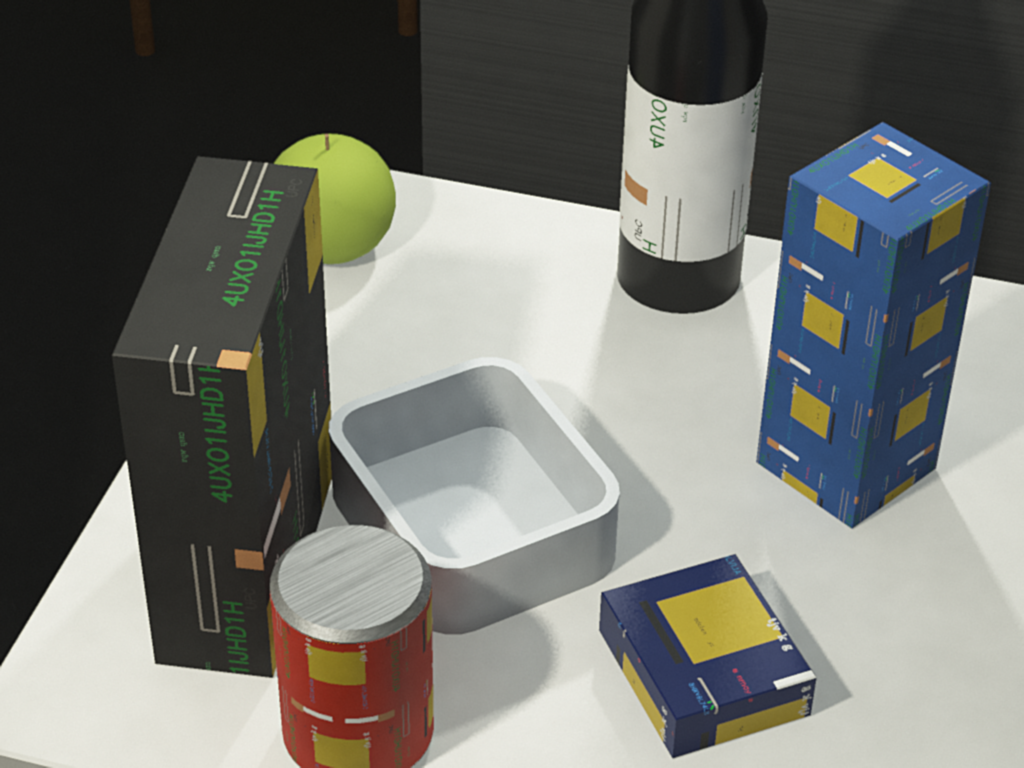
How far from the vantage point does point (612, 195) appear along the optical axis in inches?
68.65

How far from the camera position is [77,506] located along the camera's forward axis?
98.95 inches

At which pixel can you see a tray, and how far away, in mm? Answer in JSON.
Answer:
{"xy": [478, 489], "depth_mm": 1219}

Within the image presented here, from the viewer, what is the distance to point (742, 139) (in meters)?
1.269

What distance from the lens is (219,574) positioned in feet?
3.523

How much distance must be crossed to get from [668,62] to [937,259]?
20.5cm

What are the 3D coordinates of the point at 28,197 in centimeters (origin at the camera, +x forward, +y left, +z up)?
(294.5, 63.7, 24.6)

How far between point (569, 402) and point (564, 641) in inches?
7.20

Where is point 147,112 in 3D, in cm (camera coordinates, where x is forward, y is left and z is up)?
(309.6, 50.5, 37.6)

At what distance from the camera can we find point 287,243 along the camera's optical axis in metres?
1.050

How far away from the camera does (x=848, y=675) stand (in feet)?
3.695

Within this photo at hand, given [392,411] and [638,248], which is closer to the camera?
[392,411]

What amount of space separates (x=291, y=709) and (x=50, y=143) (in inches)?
83.19

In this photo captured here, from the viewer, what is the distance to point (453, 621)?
1.137 meters

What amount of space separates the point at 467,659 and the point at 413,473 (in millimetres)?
136

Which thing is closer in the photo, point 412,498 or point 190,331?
point 190,331

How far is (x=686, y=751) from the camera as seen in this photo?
3.557 ft
